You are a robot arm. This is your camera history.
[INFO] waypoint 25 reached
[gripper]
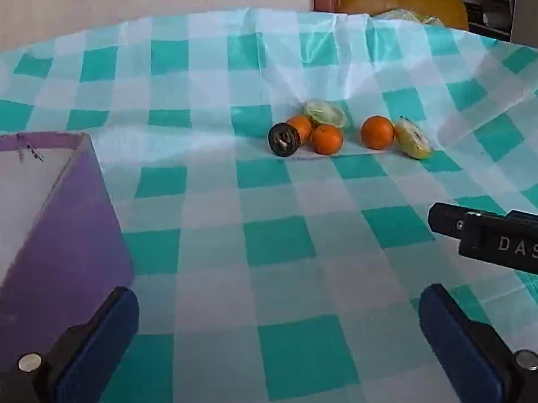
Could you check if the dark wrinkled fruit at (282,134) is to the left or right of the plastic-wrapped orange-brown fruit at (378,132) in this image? Left.
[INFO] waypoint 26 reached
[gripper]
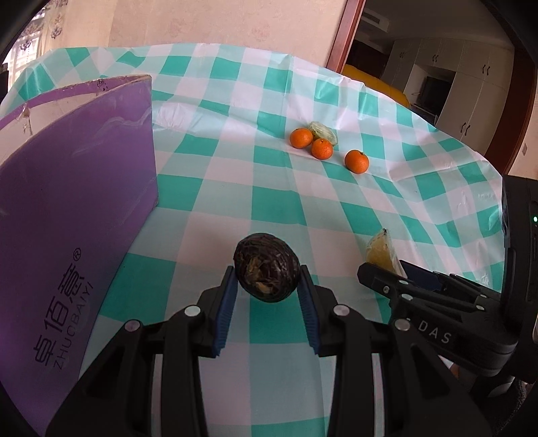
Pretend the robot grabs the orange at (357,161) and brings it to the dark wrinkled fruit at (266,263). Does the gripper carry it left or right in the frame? Left.
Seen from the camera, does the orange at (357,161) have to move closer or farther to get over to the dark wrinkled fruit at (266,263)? Closer.
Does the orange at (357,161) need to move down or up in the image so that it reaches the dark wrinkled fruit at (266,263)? Down.
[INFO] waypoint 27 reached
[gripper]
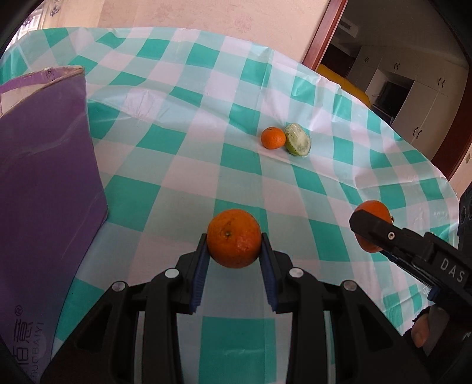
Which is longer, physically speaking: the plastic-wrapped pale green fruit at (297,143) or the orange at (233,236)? The plastic-wrapped pale green fruit.
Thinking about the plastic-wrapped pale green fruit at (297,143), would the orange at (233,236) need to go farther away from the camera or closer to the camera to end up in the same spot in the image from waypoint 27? Farther.
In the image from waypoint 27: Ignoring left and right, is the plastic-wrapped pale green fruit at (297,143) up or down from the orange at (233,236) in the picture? Up.
